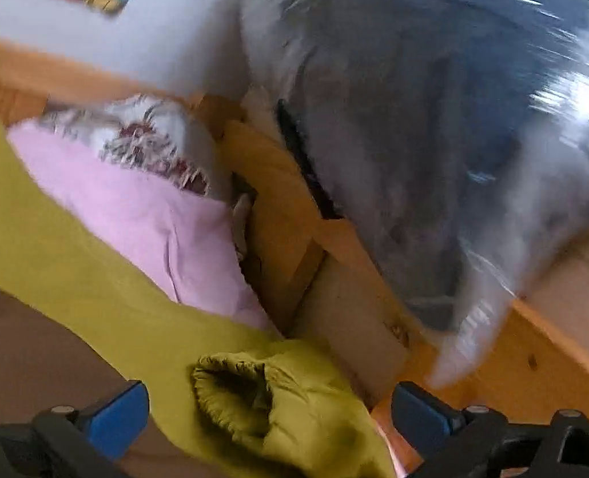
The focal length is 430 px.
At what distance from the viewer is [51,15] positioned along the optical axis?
0.49 meters

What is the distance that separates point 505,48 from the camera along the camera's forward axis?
17.9 cm

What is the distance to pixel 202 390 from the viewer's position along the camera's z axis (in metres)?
0.22

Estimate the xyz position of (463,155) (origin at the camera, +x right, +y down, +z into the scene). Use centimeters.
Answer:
(7.4, -3.8, 17.3)

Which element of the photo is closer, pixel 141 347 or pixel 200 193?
pixel 141 347

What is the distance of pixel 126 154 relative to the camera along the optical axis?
1.341 ft

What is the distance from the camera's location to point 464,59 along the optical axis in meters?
0.18

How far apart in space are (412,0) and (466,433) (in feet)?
0.75

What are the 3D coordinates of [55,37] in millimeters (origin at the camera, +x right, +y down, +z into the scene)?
(-344, -310, 505)

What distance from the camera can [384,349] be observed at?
0.32 metres

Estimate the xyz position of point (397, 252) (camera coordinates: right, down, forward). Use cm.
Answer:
(5.1, 0.6, 20.6)

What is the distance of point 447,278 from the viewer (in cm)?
17.8

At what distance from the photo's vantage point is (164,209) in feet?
1.24

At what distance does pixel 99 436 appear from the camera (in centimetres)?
9.1

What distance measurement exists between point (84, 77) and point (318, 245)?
15.63 inches

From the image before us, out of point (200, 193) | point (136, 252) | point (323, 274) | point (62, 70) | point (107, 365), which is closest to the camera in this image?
point (107, 365)

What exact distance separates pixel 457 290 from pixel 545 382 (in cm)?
9.4

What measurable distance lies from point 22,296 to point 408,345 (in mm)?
264

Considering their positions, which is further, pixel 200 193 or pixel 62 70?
pixel 62 70

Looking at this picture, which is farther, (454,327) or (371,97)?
(371,97)

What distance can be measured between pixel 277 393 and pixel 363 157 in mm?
130

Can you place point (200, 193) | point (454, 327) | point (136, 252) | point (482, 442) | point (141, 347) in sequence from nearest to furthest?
point (482, 442) → point (454, 327) → point (141, 347) → point (136, 252) → point (200, 193)

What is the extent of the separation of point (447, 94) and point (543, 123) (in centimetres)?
4.7
